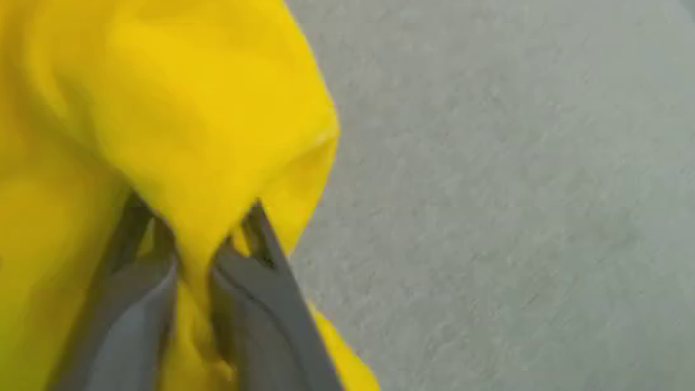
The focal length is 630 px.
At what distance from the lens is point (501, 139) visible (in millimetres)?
322

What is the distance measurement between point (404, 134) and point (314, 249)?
0.074 metres

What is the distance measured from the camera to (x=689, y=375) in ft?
1.219

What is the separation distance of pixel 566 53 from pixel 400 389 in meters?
0.235

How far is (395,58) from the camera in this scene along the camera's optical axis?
0.955 feet

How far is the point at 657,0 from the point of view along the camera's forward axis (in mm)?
507

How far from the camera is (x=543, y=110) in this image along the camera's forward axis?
0.354 metres

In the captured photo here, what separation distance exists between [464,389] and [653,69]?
295mm

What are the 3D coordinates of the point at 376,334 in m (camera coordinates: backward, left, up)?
(-0.241, -0.009, -0.049)

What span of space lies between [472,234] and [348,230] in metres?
0.067

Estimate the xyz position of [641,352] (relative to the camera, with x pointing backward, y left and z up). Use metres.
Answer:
(-0.349, -0.136, -0.073)

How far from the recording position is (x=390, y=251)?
25.6cm

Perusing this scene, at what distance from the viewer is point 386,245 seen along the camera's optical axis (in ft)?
0.838

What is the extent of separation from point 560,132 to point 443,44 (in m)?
0.083

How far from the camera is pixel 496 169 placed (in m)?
0.313

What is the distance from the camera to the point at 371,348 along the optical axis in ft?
0.781

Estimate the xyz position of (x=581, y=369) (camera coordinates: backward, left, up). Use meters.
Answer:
(-0.314, -0.098, -0.075)
